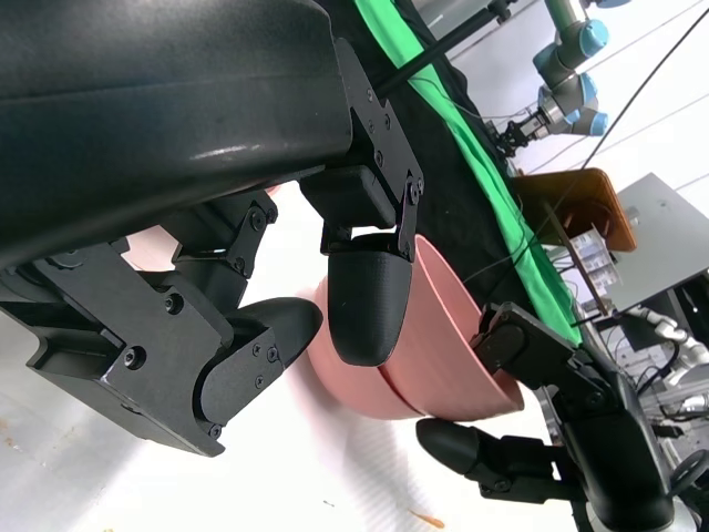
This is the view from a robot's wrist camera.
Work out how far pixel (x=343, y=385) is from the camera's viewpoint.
~26.7 cm

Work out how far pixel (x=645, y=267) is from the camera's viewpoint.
~135.2 cm

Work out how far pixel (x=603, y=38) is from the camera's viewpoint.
~138.5 cm

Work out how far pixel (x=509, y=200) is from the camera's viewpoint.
~104.9 cm

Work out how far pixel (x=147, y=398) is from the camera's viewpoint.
~8.4 cm

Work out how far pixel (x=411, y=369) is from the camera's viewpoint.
~23.9 cm

